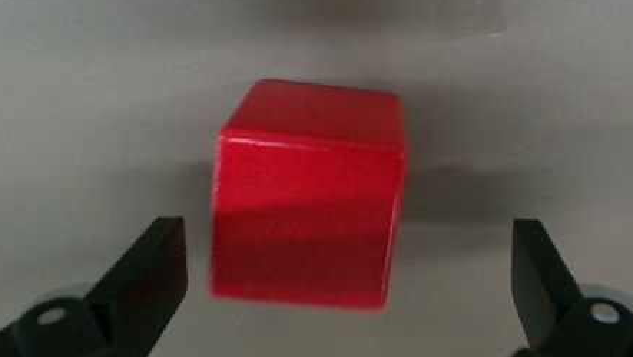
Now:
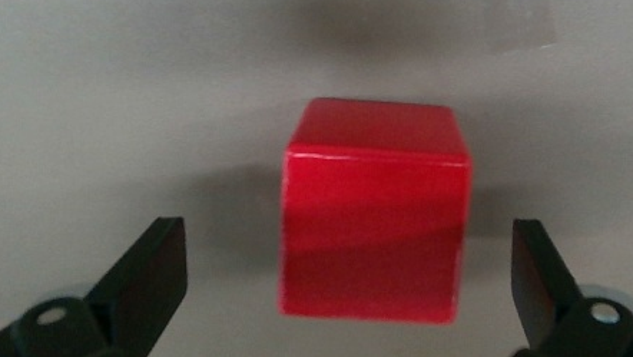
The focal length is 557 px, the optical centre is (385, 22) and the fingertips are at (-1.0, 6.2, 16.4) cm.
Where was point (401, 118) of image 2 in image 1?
[344, 104]
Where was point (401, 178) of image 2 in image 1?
[334, 166]
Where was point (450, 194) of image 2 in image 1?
[383, 183]
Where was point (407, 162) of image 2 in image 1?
[341, 151]
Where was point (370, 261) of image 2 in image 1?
[300, 248]
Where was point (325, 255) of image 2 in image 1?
[256, 241]
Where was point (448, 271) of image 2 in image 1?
[379, 259]
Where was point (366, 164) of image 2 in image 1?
[299, 151]
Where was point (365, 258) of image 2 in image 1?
[296, 245]
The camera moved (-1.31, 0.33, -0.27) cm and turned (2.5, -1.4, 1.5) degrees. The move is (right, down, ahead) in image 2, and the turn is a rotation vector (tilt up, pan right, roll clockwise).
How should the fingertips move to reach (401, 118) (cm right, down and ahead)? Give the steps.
Match in image 1: (344, 104)
Lens distortion: small
Without the rotation = (344, 104) rotated by (-2.5, 1.4, -1.5) degrees = (360, 130)
Disparity in x = 360 - 401 = -41 px
Pixels from centre = 360 - 385 = -25 px
Depth = (focal length * move right - pixels from centre * move ahead) / disparity = (557 * (-1.31) - (-25) * (-0.27)) / (-41) = (-729.67 - 6.75) / (-41) = -736.42 / (-41) = 18.0 cm
Right of the camera = (x - centre x) * depth / focal length = (401 - 385) * 18.0 / 557 = 0.5 cm
Down from the camera = (y - centre y) * depth / focal length = (118 - 22) * 18.0 / 557 = 3.1 cm
From the fingertips = (right, down, depth) - fingertips = (0.5, 3.1, 18.0) - (-1.0, 6.2, 16.4) = (1.5, -3.1, 1.6) cm
Between the fingers? no
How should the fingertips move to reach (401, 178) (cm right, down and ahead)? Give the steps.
Match in image 1: (334, 166)
Lens distortion: small
Without the rotation = (334, 166) rotated by (-2.5, 1.4, -1.5) degrees = (351, 193)
Disparity in x = 351 - 401 = -50 px
Pixels from centre = 351 - 385 = -34 px
Depth = (focal length * move right - pixels from centre * move ahead) / disparity = (557 * (-1.31) - (-34) * (-0.27)) / (-50) = (-729.67 - 9.18) / (-50) = -738.85 / (-50) = 14.8 cm
Right of the camera = (x - centre x) * depth / focal length = (401 - 385) * 14.8 / 557 = 0.4 cm
Down from the camera = (y - centre y) * depth / focal length = (178 - 22) * 14.8 / 557 = 4.1 cm
From the fingertips = (right, down, depth) - fingertips = (0.4, 4.1, 14.8) - (-1.0, 6.2, 16.4) = (1.4, -2.1, -1.6) cm
Between the fingers? no
